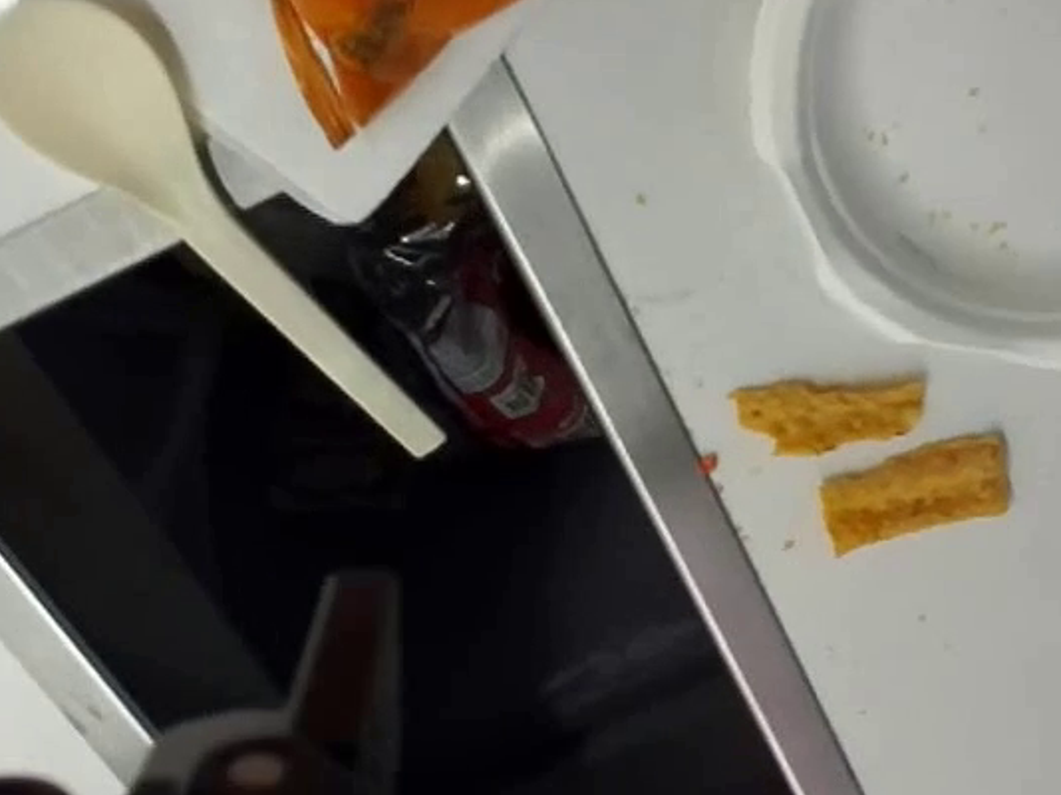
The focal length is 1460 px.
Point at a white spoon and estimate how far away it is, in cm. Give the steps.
Pixel: (78, 88)
Edges: (8, 13), (439, 444)
Apparent span = √((439 − 8)² + (444 − 13)²) = 610 px
Physical span ≈ 13.9 cm
Distance from the camera = focal length × physical span ÷ apparent span = 1460 × 13.9 ÷ 610 = 33.3 cm
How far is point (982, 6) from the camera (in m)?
0.31
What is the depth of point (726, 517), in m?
0.38
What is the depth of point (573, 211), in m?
0.33
